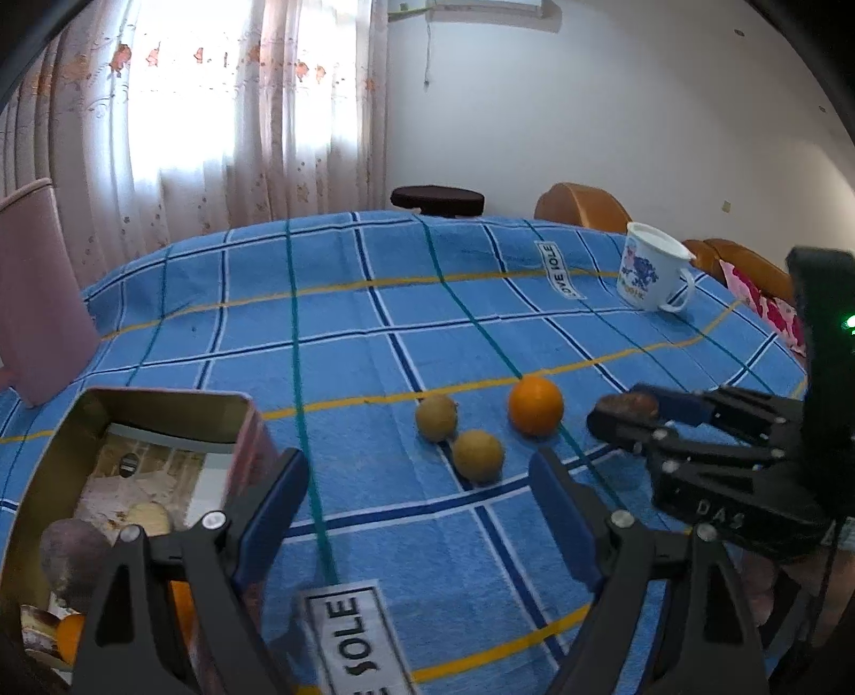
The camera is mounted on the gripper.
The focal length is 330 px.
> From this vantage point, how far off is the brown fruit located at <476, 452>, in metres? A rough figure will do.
around 0.16 m
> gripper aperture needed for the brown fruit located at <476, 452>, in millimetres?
around 26 mm
